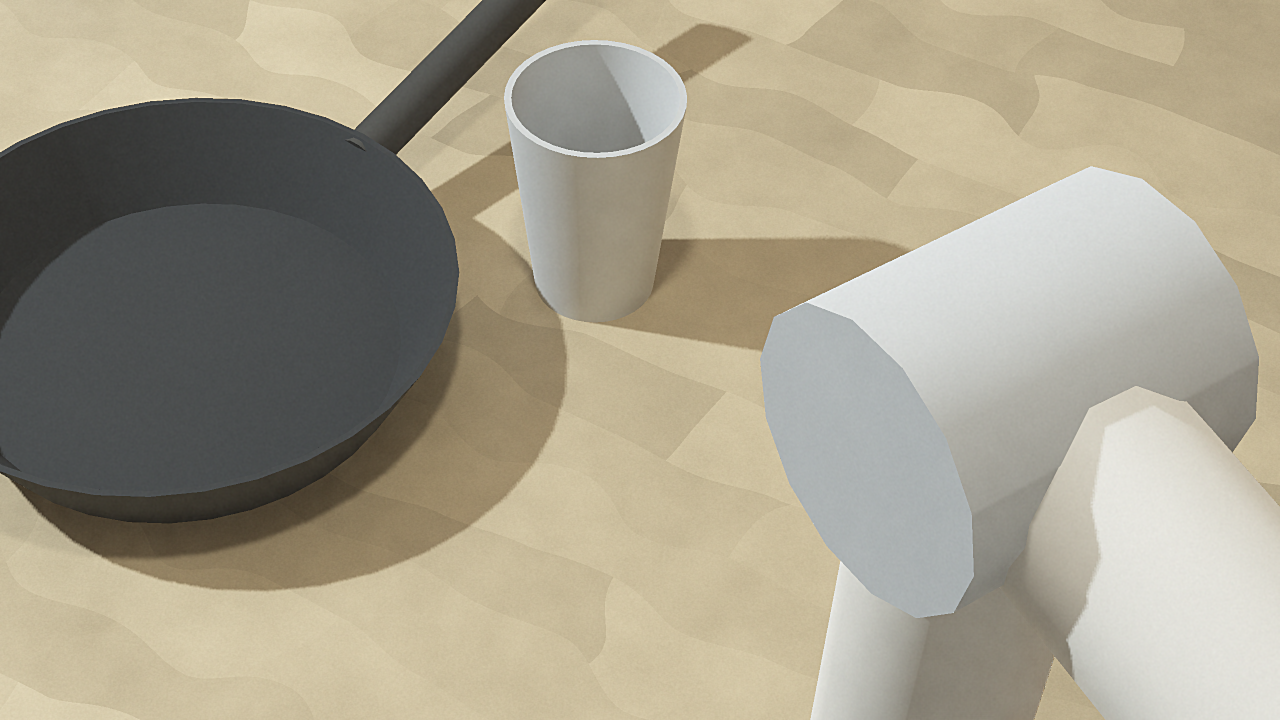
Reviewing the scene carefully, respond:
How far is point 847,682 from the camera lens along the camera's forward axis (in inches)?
21.86

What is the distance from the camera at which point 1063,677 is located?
88.3cm

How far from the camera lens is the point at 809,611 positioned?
903 millimetres

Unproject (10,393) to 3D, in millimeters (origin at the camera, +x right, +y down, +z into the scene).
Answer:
(-268, 14, 970)

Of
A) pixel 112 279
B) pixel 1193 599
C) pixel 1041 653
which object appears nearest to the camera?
pixel 1193 599

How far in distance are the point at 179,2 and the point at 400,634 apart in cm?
42.4

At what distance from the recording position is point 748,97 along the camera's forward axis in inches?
44.18

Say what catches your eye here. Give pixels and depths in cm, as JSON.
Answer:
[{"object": "pan", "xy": [221, 291], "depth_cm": 101.5}]

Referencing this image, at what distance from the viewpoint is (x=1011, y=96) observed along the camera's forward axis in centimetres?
112.7

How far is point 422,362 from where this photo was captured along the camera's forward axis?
0.931 m

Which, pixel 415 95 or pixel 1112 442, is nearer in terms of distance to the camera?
pixel 1112 442

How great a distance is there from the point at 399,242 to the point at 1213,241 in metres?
0.376

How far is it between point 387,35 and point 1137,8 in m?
0.387

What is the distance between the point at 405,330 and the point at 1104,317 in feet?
1.859

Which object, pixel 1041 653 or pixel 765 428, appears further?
pixel 765 428

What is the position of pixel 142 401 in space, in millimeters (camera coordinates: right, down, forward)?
(-212, 18, 968)

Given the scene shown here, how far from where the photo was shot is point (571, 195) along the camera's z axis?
37.29 inches

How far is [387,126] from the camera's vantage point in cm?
103.2
